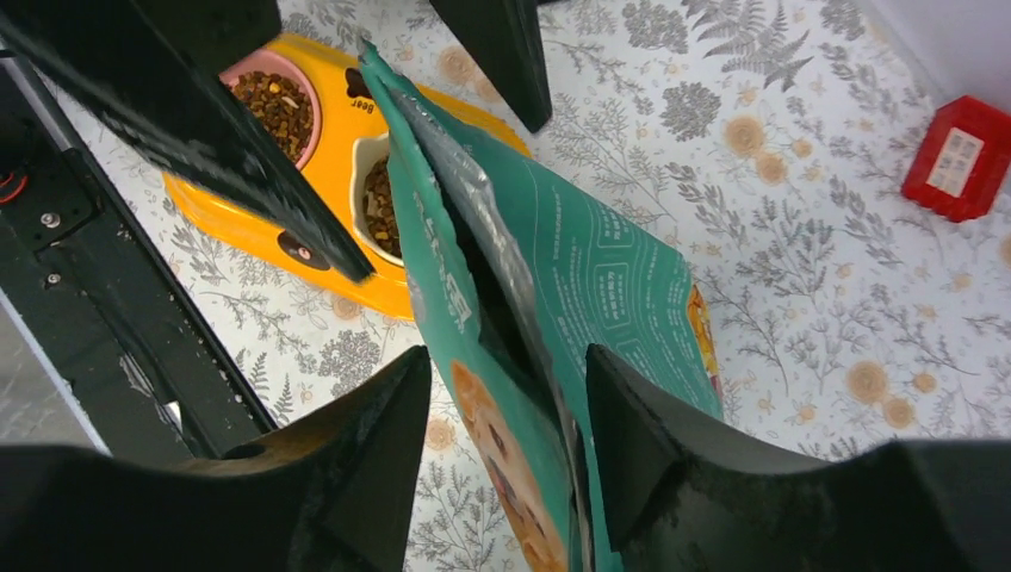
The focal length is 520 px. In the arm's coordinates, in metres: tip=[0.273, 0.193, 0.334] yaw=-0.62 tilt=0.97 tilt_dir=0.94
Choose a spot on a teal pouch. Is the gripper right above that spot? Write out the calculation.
Teal pouch: pixel (563, 303)
Where the gripper would land: (506, 345)
Error right in the picture ≈ 0.024 m
Error up in the picture ≈ 0.020 m
Picture right, in the arm's axes = (cos(yaw), sin(yaw)) = (cos(-0.62), sin(-0.62)) = (0.814, -0.581)
Picture up, in the arm's axes = (-sin(yaw), cos(yaw)) = (0.581, 0.814)
Move = error right × picture right + error up × picture up = 0.024 × (0.814, -0.581) + 0.020 × (0.581, 0.814) = (0.031, 0.002) m
Target = tip + move = (0.273, 0.193) + (0.031, 0.002) = (0.304, 0.195) m
Length of the move = √(0.031² + 0.002²) = 0.031 m
Lined up (within 0.02 m)? 0.031 ≥ 0.02, so no
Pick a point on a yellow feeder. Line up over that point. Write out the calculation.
Yellow feeder: pixel (352, 145)
Where the gripper would land: (506, 345)
Error right in the picture ≈ -0.134 m
Error up in the picture ≈ 0.174 m
Picture right, in the arm's axes = (cos(yaw), sin(yaw)) = (cos(-0.62), sin(-0.62)) = (0.814, -0.581)
Picture up, in the arm's axes = (-sin(yaw), cos(yaw)) = (0.581, 0.814)
Move = error right × picture right + error up × picture up = -0.134 × (0.814, -0.581) + 0.174 × (0.581, 0.814) = (-0.008, 0.219) m
Target = tip + move = (0.273, 0.193) + (-0.008, 0.219) = (0.265, 0.412) m
Length of the move = √((-0.008)² + 0.219²) = 0.219 m
Lined up before moving (within 0.02 m)? 0.219 ≥ 0.02, so no
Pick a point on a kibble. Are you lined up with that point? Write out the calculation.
Kibble: pixel (268, 92)
Where the gripper would land: (506, 345)
Error right in the picture ≈ -0.215 m
Error up in the picture ≈ 0.230 m
Picture right, in the arm's axes = (cos(yaw), sin(yaw)) = (cos(-0.62), sin(-0.62)) = (0.814, -0.581)
Picture up, in the arm's axes = (-sin(yaw), cos(yaw)) = (0.581, 0.814)
Move = error right × picture right + error up × picture up = -0.215 × (0.814, -0.581) + 0.230 × (0.581, 0.814) = (-0.041, 0.312) m
Target = tip + move = (0.273, 0.193) + (-0.041, 0.312) = (0.232, 0.505) m
Length of the move = √((-0.041)² + 0.312²) = 0.315 m
Lined up (within 0.02 m)? 0.315 ≥ 0.02, so no
